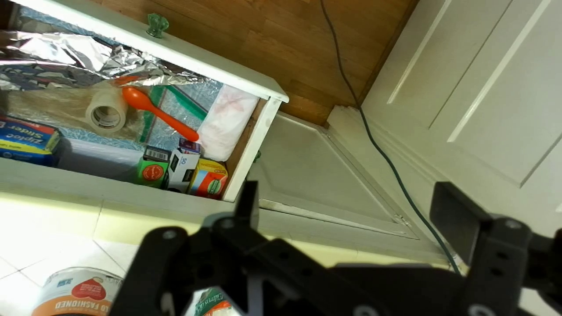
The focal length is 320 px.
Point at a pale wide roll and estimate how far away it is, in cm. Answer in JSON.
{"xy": [106, 111], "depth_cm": 54.3}
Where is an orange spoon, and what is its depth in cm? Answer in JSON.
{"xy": [139, 101], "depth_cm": 56.7}
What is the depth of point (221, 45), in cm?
122.2
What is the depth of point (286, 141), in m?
1.12
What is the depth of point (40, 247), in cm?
44.7
